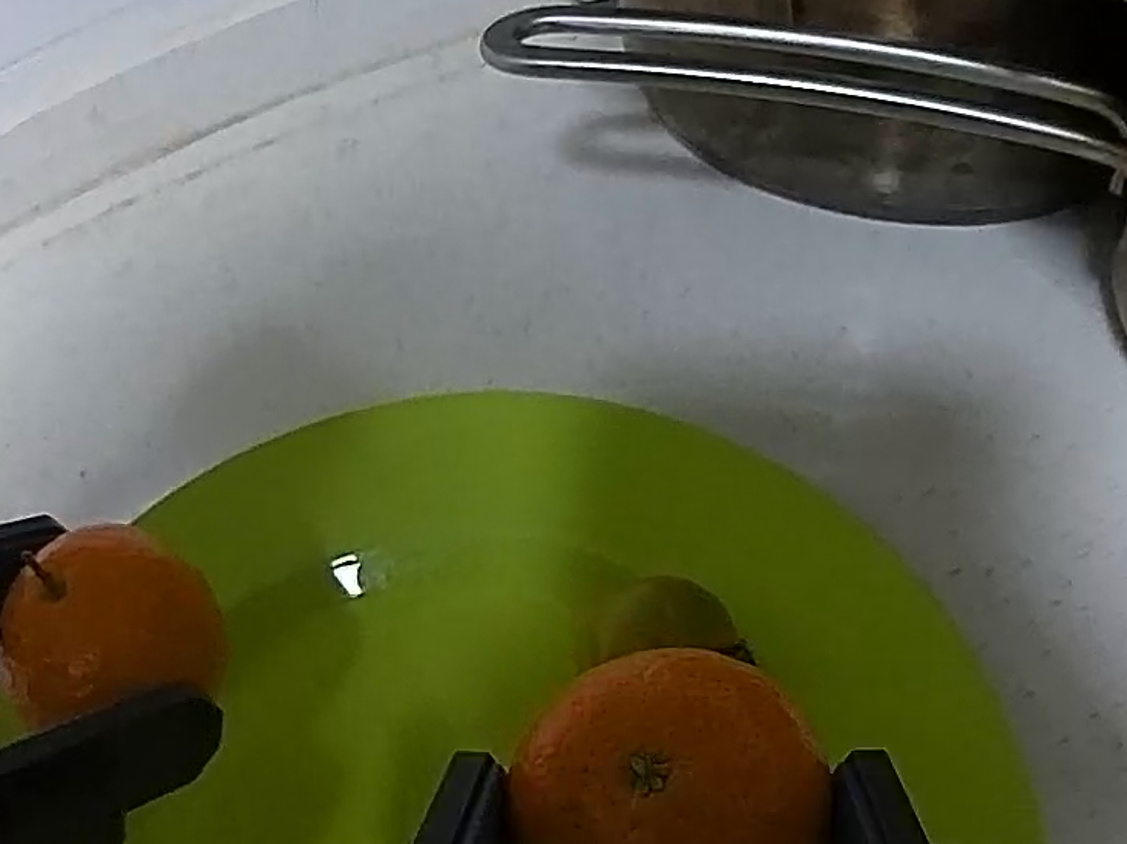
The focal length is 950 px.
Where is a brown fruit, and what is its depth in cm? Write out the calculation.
Position in the image: (667, 797)
Edges: (509, 803), (828, 803)
Apparent span = 828 − 509 = 319 px
Physical span ≈ 3.8 cm
Depth = focal length × physical span ÷ apparent span = 950 × 3.8 ÷ 319 = 11.3 cm
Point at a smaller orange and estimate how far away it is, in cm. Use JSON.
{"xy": [105, 618], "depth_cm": 12.7}
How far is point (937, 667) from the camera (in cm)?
16.7
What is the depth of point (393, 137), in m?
0.315
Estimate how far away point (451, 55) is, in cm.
34.9
